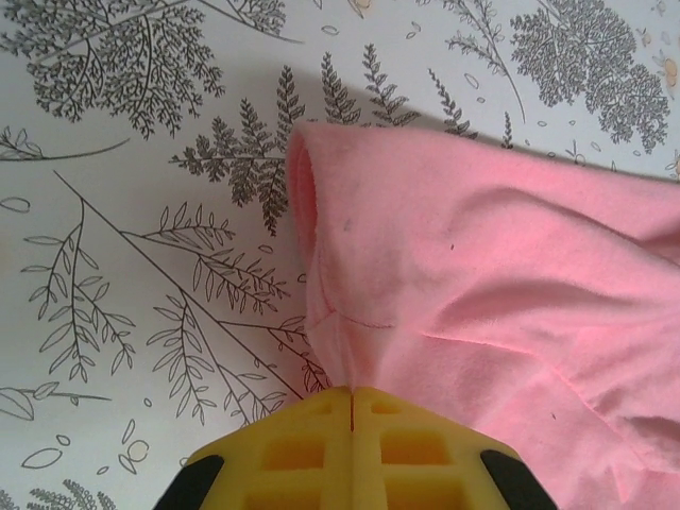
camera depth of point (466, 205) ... 162 mm.
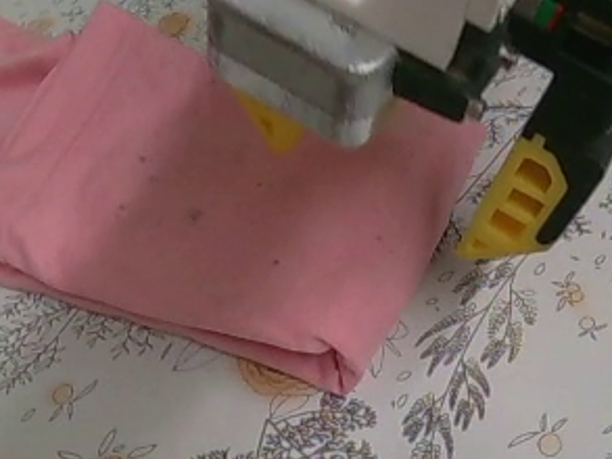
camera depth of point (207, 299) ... 314 mm.
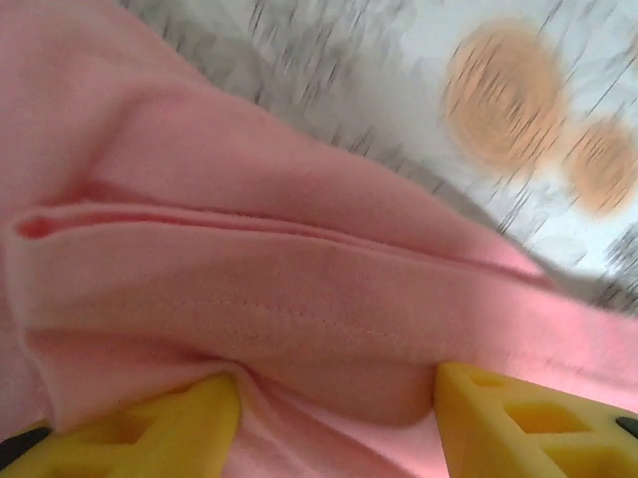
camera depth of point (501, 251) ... 108 mm.
